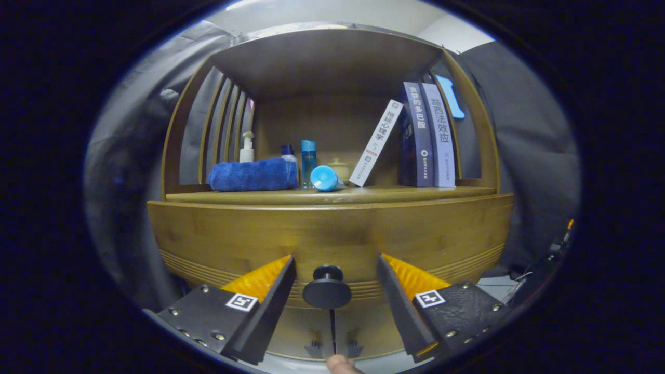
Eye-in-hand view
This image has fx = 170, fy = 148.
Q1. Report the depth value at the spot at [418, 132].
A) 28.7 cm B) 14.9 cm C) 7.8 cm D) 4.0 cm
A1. A) 28.7 cm

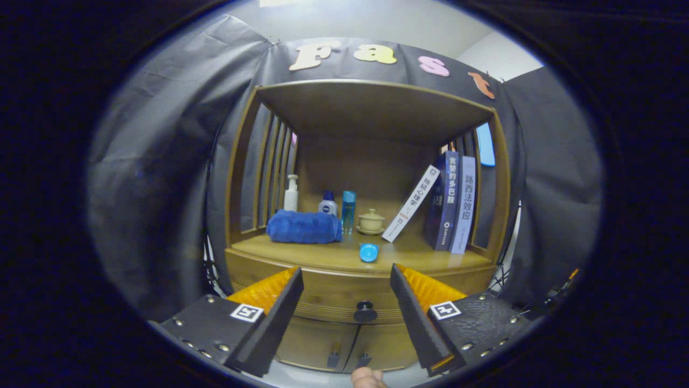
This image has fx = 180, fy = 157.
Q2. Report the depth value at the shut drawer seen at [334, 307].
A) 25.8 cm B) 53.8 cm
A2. A) 25.8 cm

